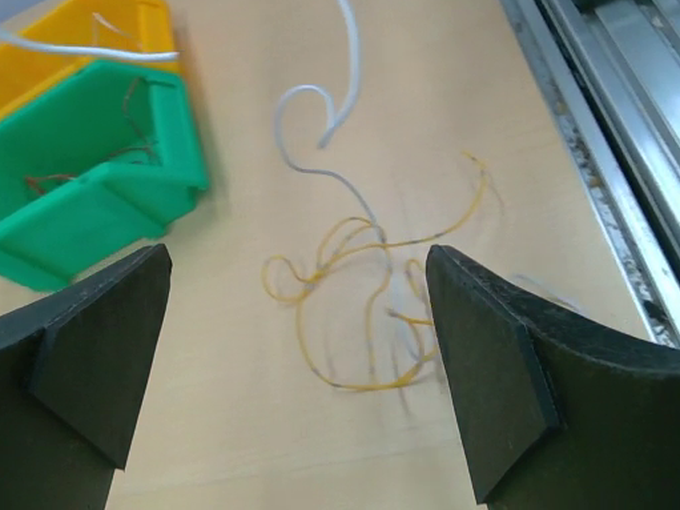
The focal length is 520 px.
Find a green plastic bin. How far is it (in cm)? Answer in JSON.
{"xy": [71, 147], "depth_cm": 43.5}
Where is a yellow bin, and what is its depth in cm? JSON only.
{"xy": [15, 71], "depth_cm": 49.2}
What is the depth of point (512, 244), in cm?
27.4
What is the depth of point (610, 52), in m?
0.308
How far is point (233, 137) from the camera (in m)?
0.404
